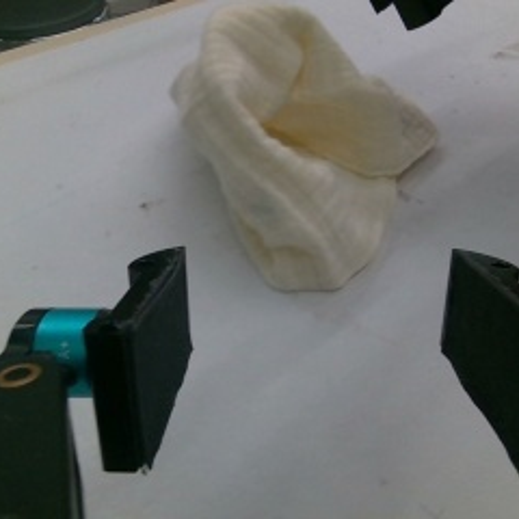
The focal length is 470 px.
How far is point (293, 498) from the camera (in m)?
0.157
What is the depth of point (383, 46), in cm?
42.1
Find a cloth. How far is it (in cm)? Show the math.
Pixel: (305, 132)
Opposite edges: (193, 64), (383, 230)
Apparent size = √((383 − 193)² + (230 − 64)²) = 252 px
Actual size ≈ 12.4 cm
Depth = focal length × actual size ÷ apparent size = 470 × 12.4 ÷ 252 = 23.1 cm
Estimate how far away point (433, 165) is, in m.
0.291
